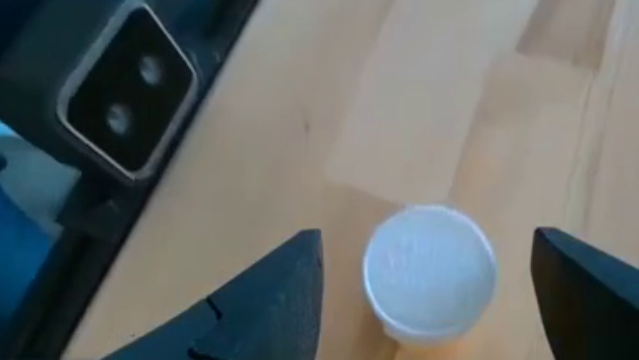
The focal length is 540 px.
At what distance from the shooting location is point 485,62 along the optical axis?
18.9cm

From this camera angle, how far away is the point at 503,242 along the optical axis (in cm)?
16.2

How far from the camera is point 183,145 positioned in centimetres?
19.3

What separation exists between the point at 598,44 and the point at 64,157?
179 mm

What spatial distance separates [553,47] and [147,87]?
139 mm

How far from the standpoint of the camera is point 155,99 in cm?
17.1

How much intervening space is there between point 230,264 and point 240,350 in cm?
11.3

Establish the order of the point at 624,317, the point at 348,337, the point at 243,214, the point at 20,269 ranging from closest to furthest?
the point at 624,317 → the point at 348,337 → the point at 243,214 → the point at 20,269

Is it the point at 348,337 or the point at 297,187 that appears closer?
the point at 348,337

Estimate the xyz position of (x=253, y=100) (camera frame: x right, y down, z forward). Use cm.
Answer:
(-2.3, -2.8, 19.6)

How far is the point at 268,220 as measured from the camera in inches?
6.98

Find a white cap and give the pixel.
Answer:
[428, 272]

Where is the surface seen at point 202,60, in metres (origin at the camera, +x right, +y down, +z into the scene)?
(-0.042, -0.043, 0.200)

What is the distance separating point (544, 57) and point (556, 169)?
44 mm

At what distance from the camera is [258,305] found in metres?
0.07

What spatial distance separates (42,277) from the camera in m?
0.18

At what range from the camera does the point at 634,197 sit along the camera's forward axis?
0.16m

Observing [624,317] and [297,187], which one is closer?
[624,317]
